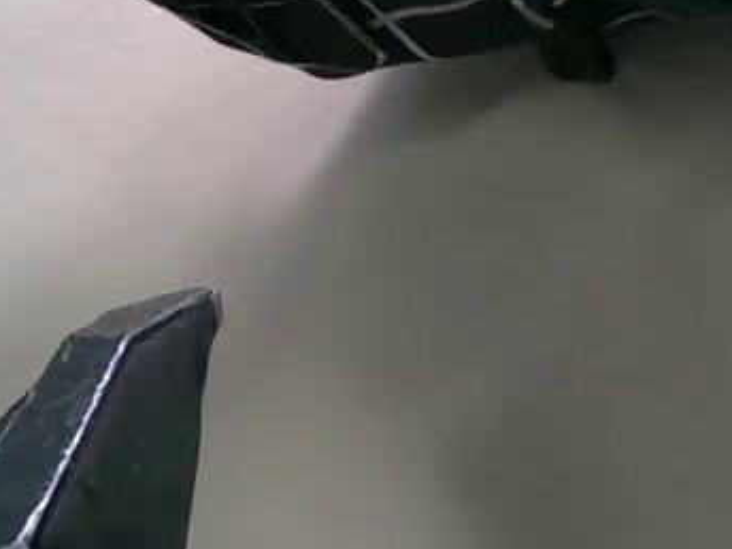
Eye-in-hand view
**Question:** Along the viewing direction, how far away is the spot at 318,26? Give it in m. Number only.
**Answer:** 0.148

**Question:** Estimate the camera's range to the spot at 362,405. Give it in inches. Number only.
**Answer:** 5.2

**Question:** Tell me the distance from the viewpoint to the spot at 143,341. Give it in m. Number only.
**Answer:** 0.079

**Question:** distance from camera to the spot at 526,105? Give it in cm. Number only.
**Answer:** 15.6

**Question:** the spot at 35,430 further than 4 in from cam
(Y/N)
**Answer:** N.

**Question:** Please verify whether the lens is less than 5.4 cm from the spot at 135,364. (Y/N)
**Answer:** N.

